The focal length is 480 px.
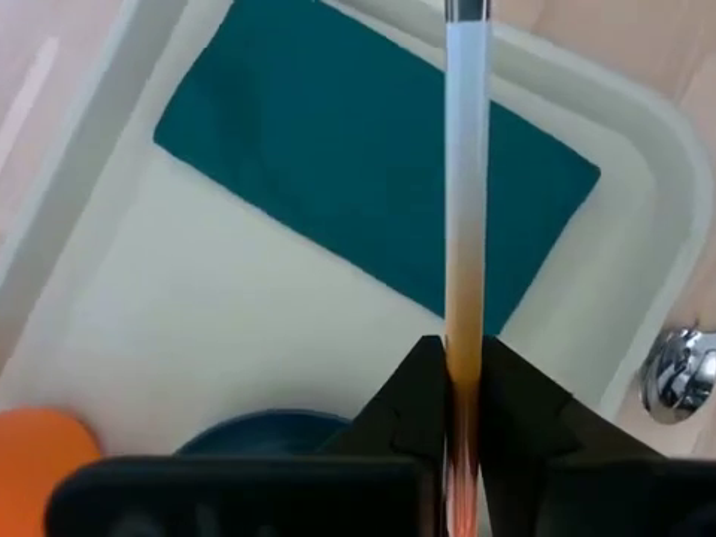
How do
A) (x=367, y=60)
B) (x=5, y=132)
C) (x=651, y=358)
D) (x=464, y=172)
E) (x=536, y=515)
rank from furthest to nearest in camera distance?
(x=5, y=132) > (x=367, y=60) > (x=651, y=358) > (x=464, y=172) > (x=536, y=515)

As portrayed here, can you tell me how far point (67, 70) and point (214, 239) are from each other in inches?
5.98

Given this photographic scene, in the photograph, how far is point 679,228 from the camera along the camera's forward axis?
247mm

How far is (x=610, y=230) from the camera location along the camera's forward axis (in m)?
0.27

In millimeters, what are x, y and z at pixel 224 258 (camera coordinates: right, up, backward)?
(-81, 6, -303)

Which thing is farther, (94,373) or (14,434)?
(94,373)

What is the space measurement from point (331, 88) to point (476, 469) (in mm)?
257

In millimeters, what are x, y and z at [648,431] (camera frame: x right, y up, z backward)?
(165, -93, -260)

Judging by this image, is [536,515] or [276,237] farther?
[276,237]

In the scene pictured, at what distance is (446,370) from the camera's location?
8.5 cm

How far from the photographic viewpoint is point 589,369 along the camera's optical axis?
0.26 meters

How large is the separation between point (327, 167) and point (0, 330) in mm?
230

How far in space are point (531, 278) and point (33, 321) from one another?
0.31m

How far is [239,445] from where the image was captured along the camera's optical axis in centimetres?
27.3

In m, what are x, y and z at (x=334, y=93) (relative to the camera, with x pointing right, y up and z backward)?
(-0.013, 0.104, -0.289)

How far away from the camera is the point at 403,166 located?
11.13 inches

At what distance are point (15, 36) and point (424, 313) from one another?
325 mm

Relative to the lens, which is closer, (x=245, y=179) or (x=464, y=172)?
(x=464, y=172)

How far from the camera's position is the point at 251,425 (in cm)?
27.1

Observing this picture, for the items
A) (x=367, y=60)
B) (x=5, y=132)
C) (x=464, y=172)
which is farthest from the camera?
(x=5, y=132)

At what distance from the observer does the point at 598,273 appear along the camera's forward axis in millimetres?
267

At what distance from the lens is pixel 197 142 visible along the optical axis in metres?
0.29

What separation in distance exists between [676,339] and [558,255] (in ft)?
0.25
